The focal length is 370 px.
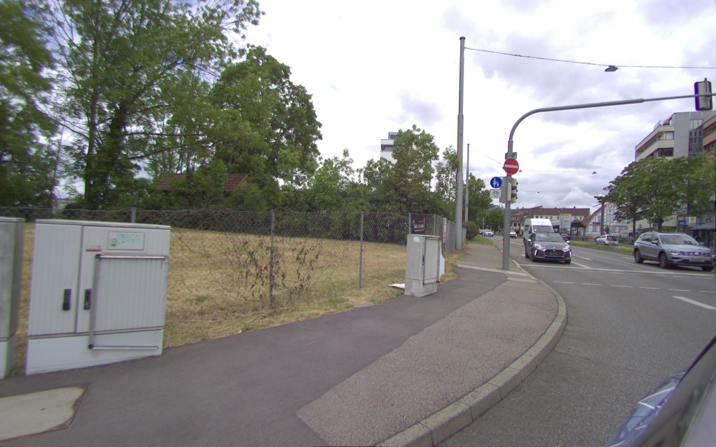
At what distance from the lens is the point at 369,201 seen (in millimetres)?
19788

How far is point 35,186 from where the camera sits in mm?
31103

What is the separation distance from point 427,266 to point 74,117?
65.2ft

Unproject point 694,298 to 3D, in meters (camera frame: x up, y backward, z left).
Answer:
(-1.73, -8.40, -7.74)

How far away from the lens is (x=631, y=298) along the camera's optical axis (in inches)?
326

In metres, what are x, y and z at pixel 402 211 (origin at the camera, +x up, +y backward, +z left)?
(0.42, -20.32, -2.71)

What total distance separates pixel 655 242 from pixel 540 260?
19.7ft

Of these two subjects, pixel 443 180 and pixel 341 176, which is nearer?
pixel 443 180

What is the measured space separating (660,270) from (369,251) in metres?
11.8

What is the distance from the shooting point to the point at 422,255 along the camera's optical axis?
699 cm

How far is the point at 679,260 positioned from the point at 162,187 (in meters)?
30.1

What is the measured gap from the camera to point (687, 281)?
11808 mm

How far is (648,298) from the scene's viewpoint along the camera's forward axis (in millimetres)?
8229

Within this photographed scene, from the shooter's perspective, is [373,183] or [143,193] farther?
[143,193]

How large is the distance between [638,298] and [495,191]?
6.04 meters

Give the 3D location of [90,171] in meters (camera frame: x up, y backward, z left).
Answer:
(2.09, -16.77, 11.88)

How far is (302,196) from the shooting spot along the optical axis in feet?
72.6

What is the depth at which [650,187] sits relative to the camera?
5037cm

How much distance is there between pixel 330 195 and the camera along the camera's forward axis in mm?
21420

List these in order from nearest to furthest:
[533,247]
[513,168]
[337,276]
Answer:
[337,276], [513,168], [533,247]

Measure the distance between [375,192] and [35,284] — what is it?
17761 mm

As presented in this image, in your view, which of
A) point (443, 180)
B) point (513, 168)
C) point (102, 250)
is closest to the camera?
point (102, 250)

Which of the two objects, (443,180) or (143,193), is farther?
(143,193)
